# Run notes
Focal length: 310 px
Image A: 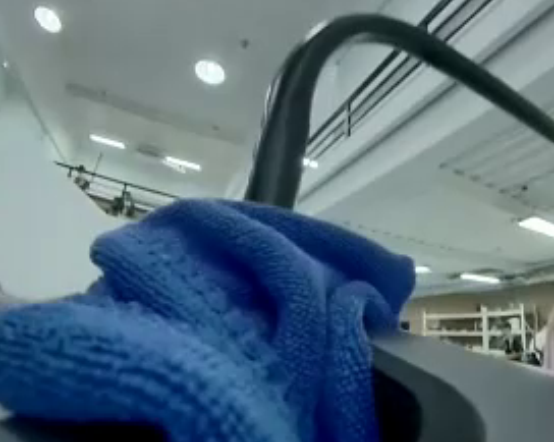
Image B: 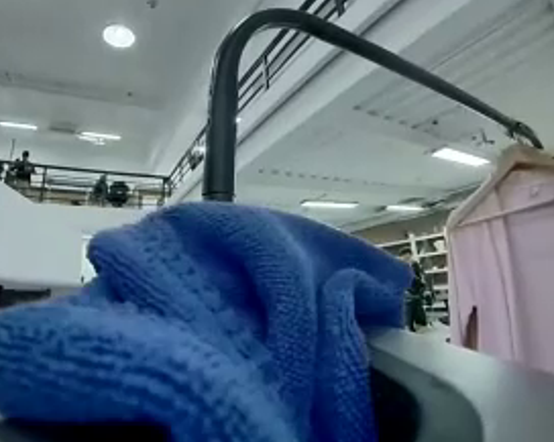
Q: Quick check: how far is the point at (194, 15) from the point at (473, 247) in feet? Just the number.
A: 16.2
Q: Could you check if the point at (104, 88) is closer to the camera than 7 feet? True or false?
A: false
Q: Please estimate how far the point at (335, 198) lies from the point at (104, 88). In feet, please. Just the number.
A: 16.1
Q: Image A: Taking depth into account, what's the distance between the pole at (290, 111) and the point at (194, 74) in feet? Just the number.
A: 18.3
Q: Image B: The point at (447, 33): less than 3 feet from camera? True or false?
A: false
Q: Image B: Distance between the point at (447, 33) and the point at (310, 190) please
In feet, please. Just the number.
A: 10.3
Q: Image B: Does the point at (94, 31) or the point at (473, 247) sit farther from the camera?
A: point at (94, 31)
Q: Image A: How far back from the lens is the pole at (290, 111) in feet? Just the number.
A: 0.5
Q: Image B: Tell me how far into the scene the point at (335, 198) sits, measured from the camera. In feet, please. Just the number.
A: 15.7
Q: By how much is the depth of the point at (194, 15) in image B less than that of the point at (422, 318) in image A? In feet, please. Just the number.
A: 3.1
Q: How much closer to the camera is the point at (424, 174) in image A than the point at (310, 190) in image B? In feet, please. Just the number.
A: 7.4
